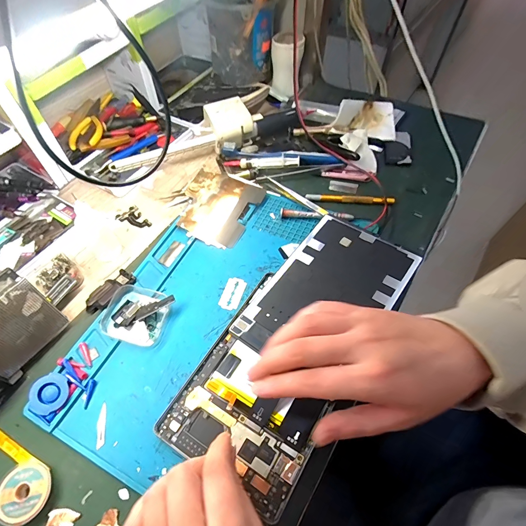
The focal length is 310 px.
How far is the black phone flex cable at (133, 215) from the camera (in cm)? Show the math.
Endpoints: (116, 214), (150, 226)
Physical size ≈ 5.1 cm
Size in the image = sqrt((150 - 116)^2 + (226 - 214)^2) = 36 px
Distance = focal length * physical size / size in the image = 310 * 5.1 / 36 = 43.9 cm
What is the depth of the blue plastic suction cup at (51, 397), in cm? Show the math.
Endpoints: (48, 373), (48, 415)
Physical size ≈ 4.1 cm
Size in the image = 415 - 373 = 42 px
Distance = focal length * physical size / size in the image = 310 * 4.1 / 42 = 30.3 cm
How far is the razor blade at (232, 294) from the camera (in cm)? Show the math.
Endpoints: (239, 278), (226, 310)
Physical size ≈ 4.0 cm
Size in the image = sqrt((239 - 226)^2 + (310 - 278)^2) = 35 px
Distance = focal length * physical size / size in the image = 310 * 4.0 / 35 = 35.4 cm
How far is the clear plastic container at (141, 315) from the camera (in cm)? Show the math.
Endpoints: (103, 312), (162, 330)
Physical size ≈ 6.8 cm
Size in the image = sqrt((162 - 103)^2 + (330 - 312)^2) = 62 px
Distance = focal length * physical size / size in the image = 310 * 6.8 / 62 = 34.0 cm
